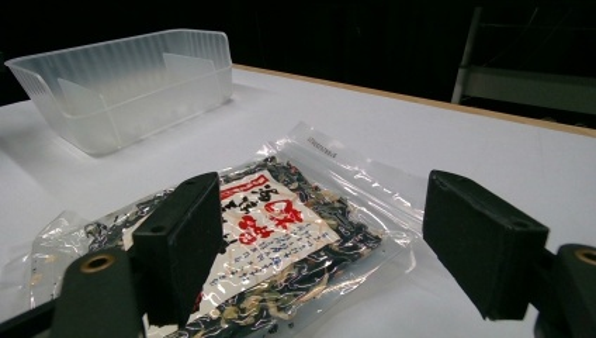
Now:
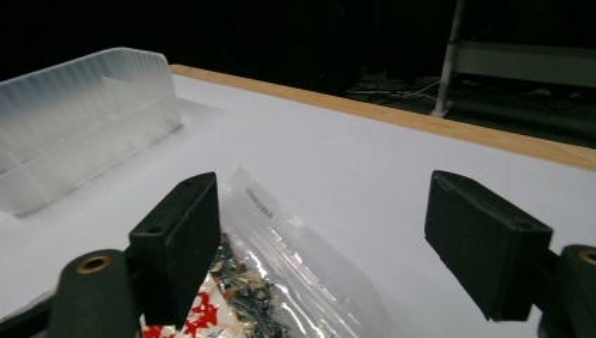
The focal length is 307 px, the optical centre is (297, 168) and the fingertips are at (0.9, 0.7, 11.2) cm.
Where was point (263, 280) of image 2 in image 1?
[339, 193]
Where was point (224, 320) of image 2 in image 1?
[309, 219]
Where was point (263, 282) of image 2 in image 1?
[340, 194]
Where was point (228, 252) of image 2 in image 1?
[301, 177]
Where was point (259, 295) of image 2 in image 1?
[338, 202]
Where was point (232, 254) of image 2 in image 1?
[304, 179]
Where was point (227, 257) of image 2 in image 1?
[301, 179]
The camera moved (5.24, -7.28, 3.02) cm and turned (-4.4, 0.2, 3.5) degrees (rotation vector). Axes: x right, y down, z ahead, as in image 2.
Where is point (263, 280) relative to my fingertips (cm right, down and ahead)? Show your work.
Match in image 1: (339, 193)
Lens distortion: small
With the camera's turn undone = (339, 193) rotated by (4.4, -0.2, -3.5) degrees = (339, 167)
Shift in y = 167 - 280 = -113 px
Pixels from centre = 167 - 168 = -1 px
Depth = (focal length * move down - pixels from centre * move ahead) / shift = (307 * (-7.28) - (-1) * 3.02) / (-113) = (-2234.96 - (-3.02)) / (-113) = -2231.94 / (-113) = 19.8 cm
Right of the camera = (x - centre x) * depth / focal length = (263 - 297) * 19.8 / 307 = -2.2 cm
Down from the camera = (y - centre y) * depth / focal length = (280 - 168) * 19.8 / 307 = 7.2 cm
Offset = (right, down, depth) - fingertips = (-2.2, 7.2, 19.8) - (0.9, 0.7, 11.2) = (-3.1, 6.5, 8.6) cm
Is that point where the fingertips would close? no
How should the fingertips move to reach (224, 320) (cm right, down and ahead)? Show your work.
Match in image 1: (309, 219)
Lens distortion: small
With the camera's turn undone = (309, 219) rotated by (4.4, -0.2, -3.5) degrees = (310, 194)
Shift in y = 194 - 320 = -126 px
Pixels from centre = 194 - 168 = 26 px
Depth = (focal length * move down - pixels from centre * move ahead) / shift = (307 * (-7.28) - 26 * 3.02) / (-126) = (-2234.96 - 78.52) / (-126) = -2313.48 / (-126) = 18.4 cm
Right of the camera = (x - centre x) * depth / focal length = (224 - 297) * 18.4 / 307 = -4.4 cm
Down from the camera = (y - centre y) * depth / focal length = (320 - 168) * 18.4 / 307 = 9.1 cm
Offset = (right, down, depth) - fingertips = (-4.4, 9.1, 18.4) - (0.9, 0.7, 11.2) = (-5.3, 8.4, 7.2) cm
Is that point where the fingertips would close? no
